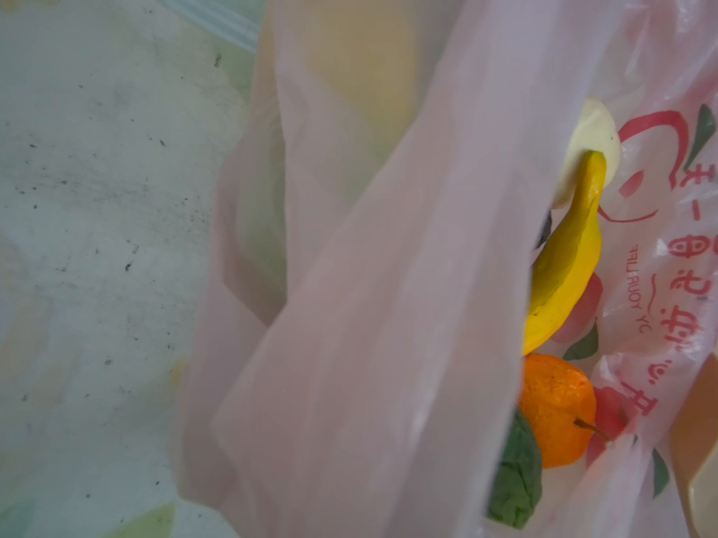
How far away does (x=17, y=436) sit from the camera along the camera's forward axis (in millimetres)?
112

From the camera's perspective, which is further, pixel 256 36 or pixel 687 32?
pixel 256 36

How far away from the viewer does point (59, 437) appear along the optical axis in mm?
115

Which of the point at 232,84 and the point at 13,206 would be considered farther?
the point at 232,84

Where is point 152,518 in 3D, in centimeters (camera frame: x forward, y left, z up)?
(12.1, 7.9, -8.9)

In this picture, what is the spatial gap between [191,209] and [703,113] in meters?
0.220

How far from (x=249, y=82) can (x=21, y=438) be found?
170 mm

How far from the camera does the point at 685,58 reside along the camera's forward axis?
117 mm

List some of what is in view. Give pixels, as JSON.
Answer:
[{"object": "orange", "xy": [552, 409]}]

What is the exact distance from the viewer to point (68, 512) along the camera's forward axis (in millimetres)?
113

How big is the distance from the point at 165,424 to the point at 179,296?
0.160ft

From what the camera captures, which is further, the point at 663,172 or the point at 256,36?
the point at 256,36

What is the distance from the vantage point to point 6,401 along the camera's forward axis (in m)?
0.112

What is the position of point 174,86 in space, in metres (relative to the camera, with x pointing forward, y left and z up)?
(0.149, 0.091, 0.085)

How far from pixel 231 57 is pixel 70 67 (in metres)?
0.070

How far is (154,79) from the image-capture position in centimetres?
14.7

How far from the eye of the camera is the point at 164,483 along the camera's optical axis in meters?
0.123

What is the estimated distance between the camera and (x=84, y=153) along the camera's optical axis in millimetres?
132
